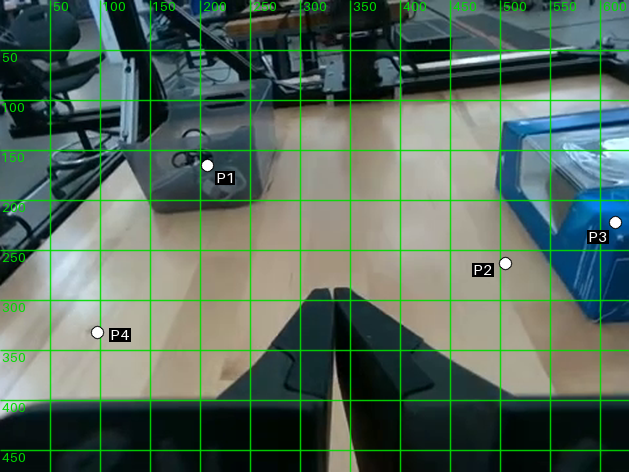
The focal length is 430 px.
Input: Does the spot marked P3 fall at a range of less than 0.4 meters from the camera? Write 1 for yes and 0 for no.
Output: 1
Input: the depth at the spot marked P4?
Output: The spot marked P4 sits about 0.307 meters away.
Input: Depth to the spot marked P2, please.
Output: Maybe 0.321 meters.
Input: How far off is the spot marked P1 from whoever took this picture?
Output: Roughly 0.415 meters.
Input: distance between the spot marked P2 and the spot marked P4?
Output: Straight line: 0.307 meters.
